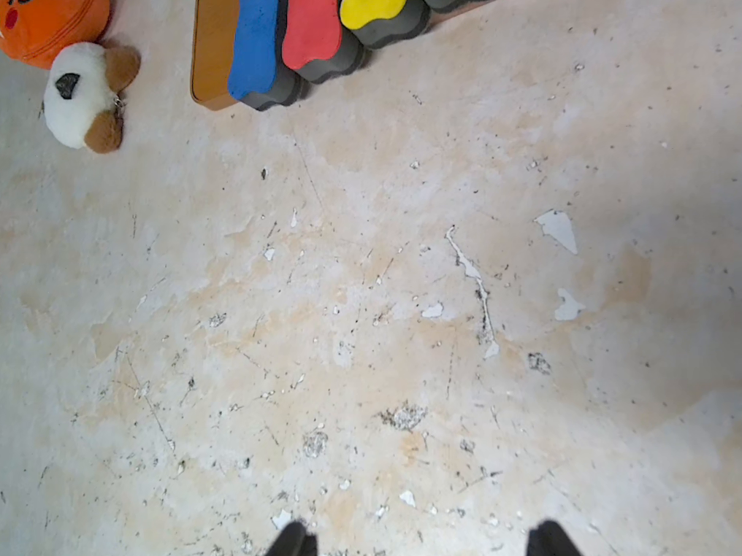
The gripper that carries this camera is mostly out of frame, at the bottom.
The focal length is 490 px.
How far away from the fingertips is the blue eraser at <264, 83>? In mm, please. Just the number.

223

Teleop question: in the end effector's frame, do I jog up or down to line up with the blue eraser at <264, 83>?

up

